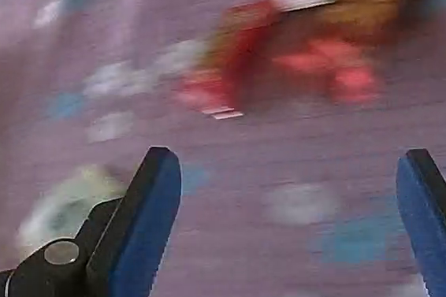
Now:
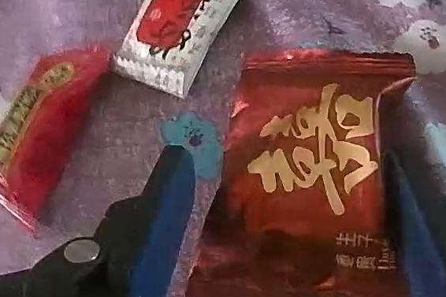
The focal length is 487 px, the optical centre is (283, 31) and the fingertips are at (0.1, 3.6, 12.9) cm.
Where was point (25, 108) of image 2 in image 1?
[216, 43]
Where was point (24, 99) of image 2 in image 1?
[213, 38]
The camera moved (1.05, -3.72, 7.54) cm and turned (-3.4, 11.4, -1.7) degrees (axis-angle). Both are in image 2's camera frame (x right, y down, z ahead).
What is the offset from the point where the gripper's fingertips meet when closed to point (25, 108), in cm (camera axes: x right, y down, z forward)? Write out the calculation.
In image 1: (216, 43)
Lens distortion: too large to triangulate
Estimated depth ≈ 13.9 cm
Right of the camera ≈ -8.3 cm
Down from the camera ≈ 2.5 cm
Offset = (right, down, depth) - fingertips = (-8.3, 2.5, 13.9) - (0.1, 3.6, 12.9) = (-8.4, -1.1, 1.0) cm
Would the fingertips close on that exact spot? no
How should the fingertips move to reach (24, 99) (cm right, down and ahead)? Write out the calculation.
In image 1: (213, 38)
Lens distortion: too large to triangulate
Estimated depth ≈ 14.1 cm
Right of the camera ≈ -8.4 cm
Down from the camera ≈ 2.2 cm
Offset = (right, down, depth) - fingertips = (-8.4, 2.2, 14.1) - (0.1, 3.6, 12.9) = (-8.5, -1.4, 1.2) cm
Would the fingertips close on that exact spot? no
